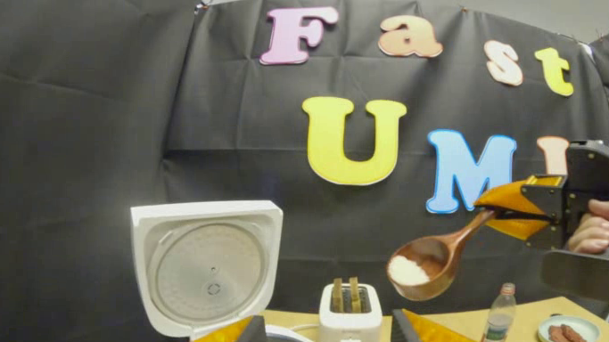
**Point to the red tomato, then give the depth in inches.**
I don't see any red tomato in this image.

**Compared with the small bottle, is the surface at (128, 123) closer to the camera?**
No

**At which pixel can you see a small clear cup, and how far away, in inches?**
I don't see a small clear cup.

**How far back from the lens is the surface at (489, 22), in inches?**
36.4 inches

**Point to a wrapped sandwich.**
There isn't a wrapped sandwich in this view.

